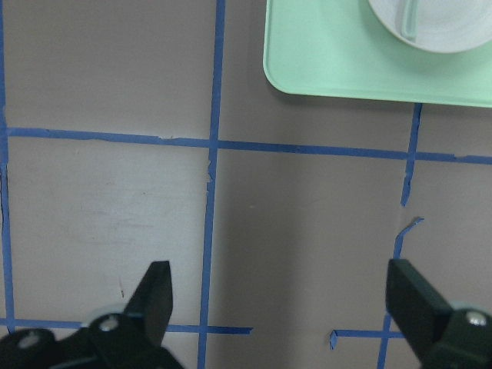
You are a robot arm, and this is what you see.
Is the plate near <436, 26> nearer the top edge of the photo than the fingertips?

Yes.

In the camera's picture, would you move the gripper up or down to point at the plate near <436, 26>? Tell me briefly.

Direction: up.

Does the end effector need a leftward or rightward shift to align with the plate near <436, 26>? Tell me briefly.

Right, I think.

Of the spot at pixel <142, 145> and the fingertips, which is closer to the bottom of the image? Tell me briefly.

The fingertips are nearer the bottom of the image than the spot at pixel <142, 145>.

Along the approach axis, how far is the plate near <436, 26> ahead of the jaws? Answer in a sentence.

I'd say 29.1 centimetres.

